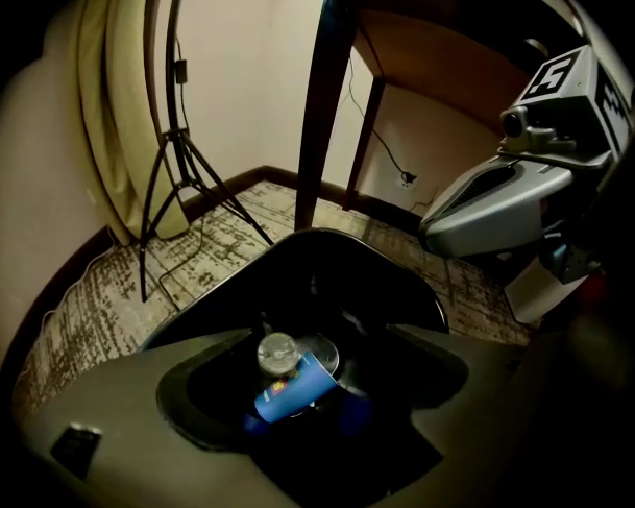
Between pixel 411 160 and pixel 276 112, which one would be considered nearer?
pixel 411 160

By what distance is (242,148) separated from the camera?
696 mm

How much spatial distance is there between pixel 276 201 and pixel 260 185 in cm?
23.0

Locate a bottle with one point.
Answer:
[278, 352]

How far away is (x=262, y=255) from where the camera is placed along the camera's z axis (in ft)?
0.48

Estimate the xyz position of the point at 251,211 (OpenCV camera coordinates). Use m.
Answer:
(-0.308, -0.199, 0.693)

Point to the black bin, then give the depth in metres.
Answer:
[334, 247], 0.207 metres

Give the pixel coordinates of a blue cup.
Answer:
(292, 385)

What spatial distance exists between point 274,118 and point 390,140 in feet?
1.96

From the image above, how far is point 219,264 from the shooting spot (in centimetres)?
47.9

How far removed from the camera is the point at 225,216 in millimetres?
643

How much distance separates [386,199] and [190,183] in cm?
76.9

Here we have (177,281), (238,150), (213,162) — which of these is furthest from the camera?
(238,150)

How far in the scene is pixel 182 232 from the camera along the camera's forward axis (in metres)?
0.54

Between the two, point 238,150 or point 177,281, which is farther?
point 238,150

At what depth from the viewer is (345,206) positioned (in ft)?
2.57

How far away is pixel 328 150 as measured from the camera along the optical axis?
0.67 m

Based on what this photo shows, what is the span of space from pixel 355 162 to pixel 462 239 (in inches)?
27.47

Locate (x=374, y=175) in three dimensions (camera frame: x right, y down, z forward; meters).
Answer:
(0.263, -0.359, 0.651)

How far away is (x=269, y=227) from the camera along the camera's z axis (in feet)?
2.08
